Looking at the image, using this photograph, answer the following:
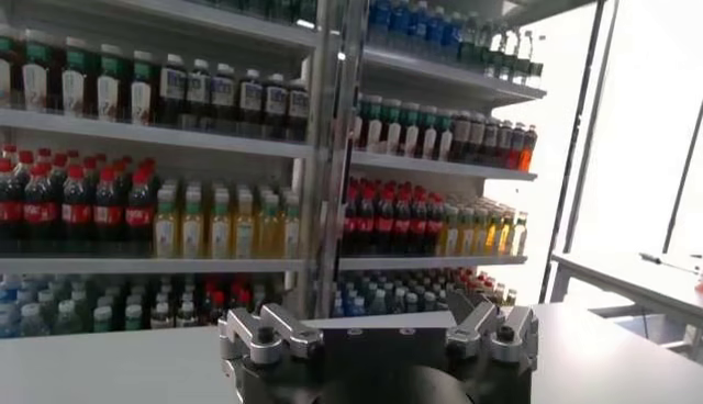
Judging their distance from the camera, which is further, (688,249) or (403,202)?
(688,249)

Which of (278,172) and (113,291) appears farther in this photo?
(278,172)

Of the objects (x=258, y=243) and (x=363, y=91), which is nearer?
(x=258, y=243)

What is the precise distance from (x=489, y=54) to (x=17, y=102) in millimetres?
1477

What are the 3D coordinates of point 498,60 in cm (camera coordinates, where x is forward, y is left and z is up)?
(141.1, -57.4, 57.5)

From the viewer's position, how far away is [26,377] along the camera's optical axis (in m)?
0.413

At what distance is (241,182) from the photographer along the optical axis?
4.483 ft

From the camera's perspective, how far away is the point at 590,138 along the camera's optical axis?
2.475 meters

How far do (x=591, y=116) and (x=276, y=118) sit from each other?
91.23 inches

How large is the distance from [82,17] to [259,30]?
0.582 metres

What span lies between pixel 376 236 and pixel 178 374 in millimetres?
892

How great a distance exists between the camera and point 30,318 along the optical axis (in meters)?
0.901

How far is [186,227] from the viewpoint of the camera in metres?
1.025

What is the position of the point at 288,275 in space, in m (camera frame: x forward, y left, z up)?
(1.347, 0.235, -0.248)

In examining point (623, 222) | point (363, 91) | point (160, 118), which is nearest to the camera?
point (160, 118)

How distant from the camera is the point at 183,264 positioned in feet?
3.330

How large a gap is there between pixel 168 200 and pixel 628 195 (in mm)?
3158

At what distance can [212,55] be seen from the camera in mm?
1242

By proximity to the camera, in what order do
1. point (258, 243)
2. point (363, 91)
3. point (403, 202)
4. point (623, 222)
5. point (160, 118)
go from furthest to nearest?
point (623, 222)
point (363, 91)
point (403, 202)
point (258, 243)
point (160, 118)

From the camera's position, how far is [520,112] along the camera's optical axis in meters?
1.805

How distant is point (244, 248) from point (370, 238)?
43.4 centimetres

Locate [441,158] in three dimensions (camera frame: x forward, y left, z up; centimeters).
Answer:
(135.4, -33.4, 18.4)

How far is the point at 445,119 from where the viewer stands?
1.337 metres
